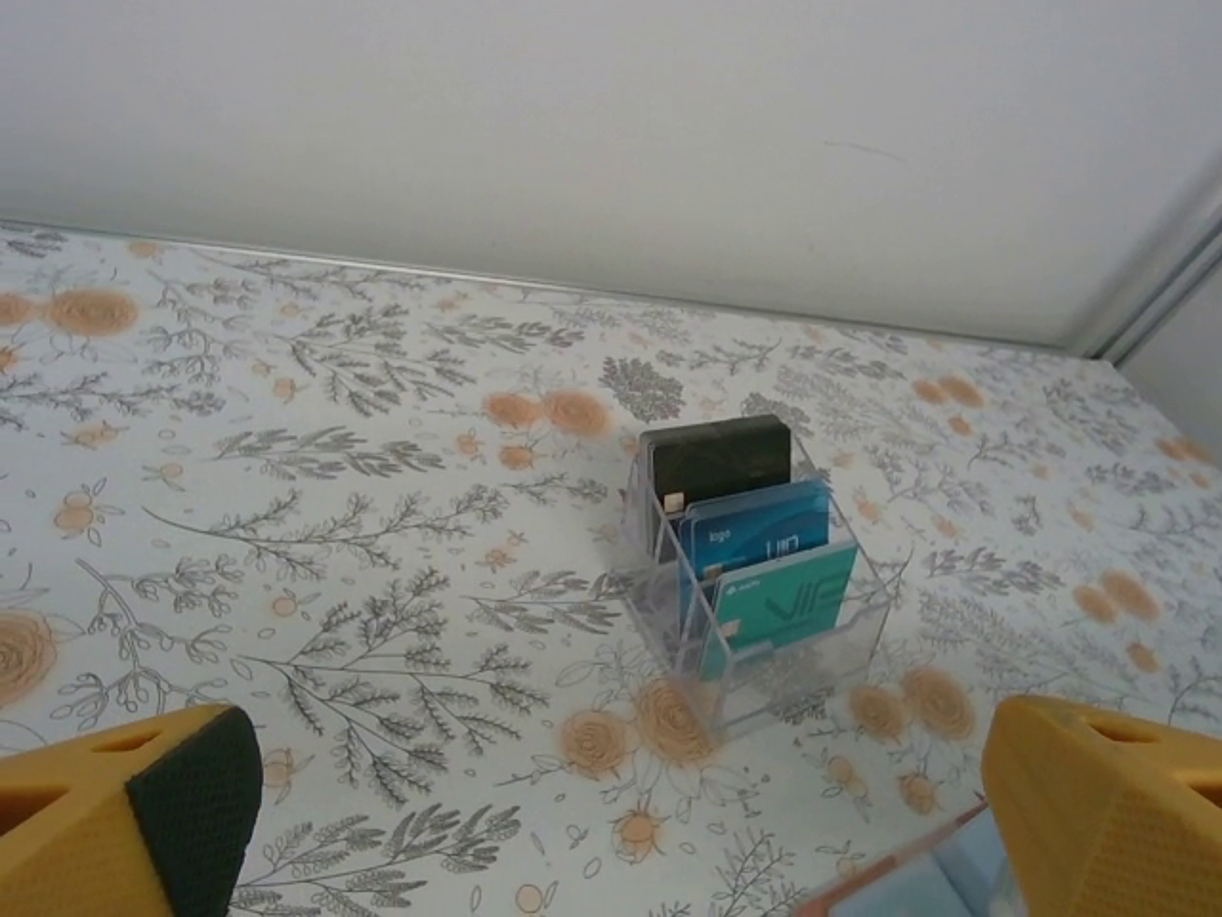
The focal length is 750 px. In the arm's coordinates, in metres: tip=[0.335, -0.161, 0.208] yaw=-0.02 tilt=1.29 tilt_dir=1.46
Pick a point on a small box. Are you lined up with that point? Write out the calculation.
Small box: pixel (755, 574)
Spot straight below the gripper: below the picture
Offset right in the picture ≈ 0.110 m
Offset up in the picture ≈ 0.163 m
Picture right, in the arm's axes = (cos(yaw), sin(yaw)) = (cos(-0.02), sin(-0.02)) = (1.000, -0.020)
Picture up, in the arm's axes = (-sin(yaw), cos(yaw)) = (0.020, 1.000)
Move = offset right × picture right + offset up × picture up = 0.110 × (1.000, -0.020) + 0.163 × (0.020, 1.000) = (0.113, 0.161) m
Goal = tip + move = (0.335, -0.161) + (0.113, 0.161) = (0.448, 0.000) m
Length of the move = √(0.113² + 0.161²) = 0.197 m
Lined up (within 0.02 m)? 0.197 ≥ 0.02, so no
